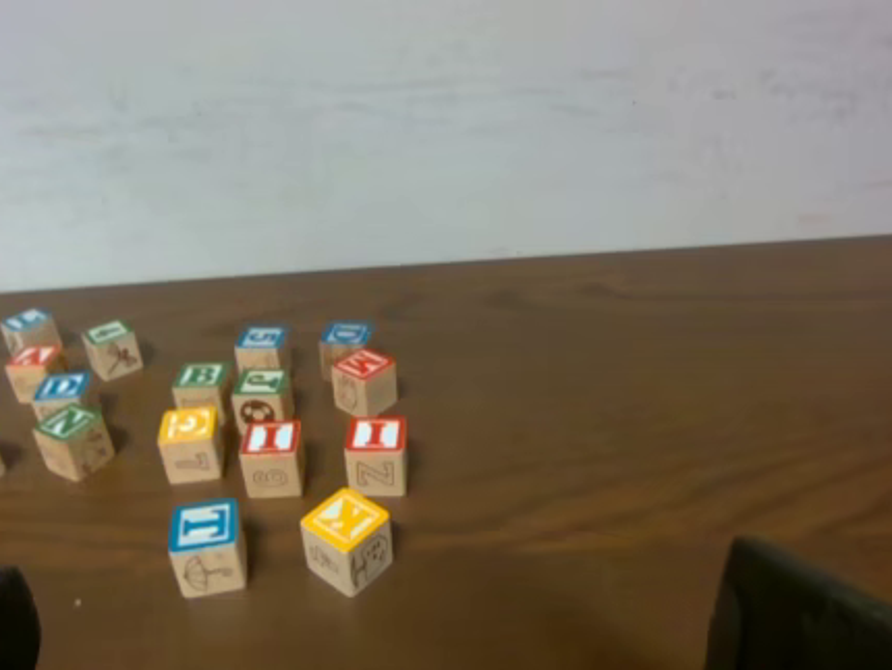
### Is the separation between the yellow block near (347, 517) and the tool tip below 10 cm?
no

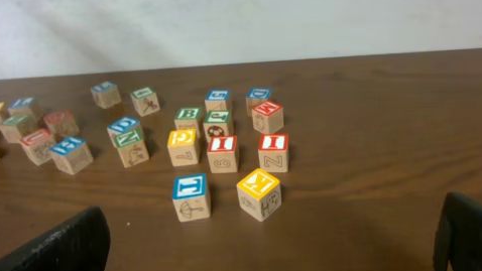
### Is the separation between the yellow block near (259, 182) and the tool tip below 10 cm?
no

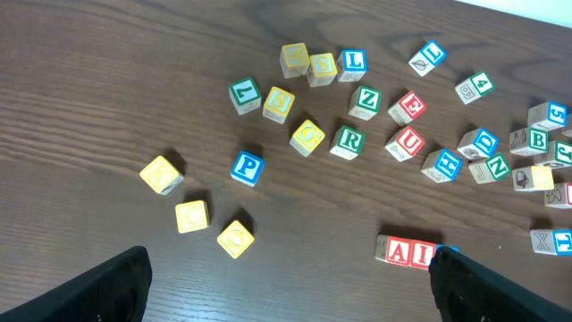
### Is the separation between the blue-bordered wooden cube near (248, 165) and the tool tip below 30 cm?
yes

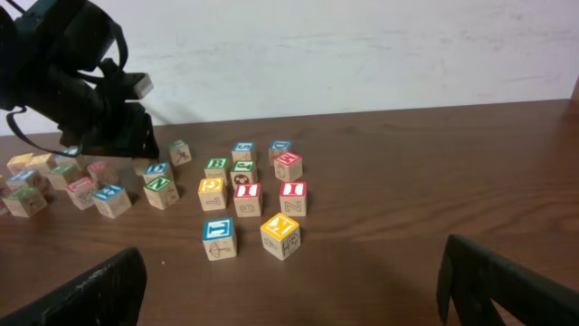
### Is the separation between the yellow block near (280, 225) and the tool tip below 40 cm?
yes

